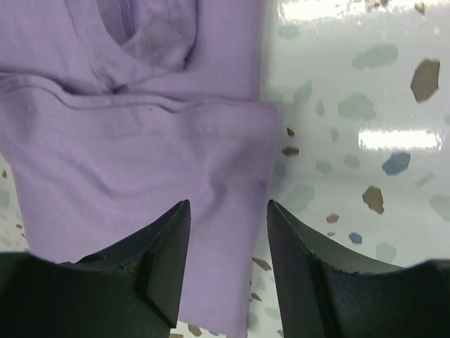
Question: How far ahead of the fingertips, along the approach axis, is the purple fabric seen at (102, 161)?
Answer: 7.1 centimeters

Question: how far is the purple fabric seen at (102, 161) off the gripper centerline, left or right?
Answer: left: 10.4 centimeters

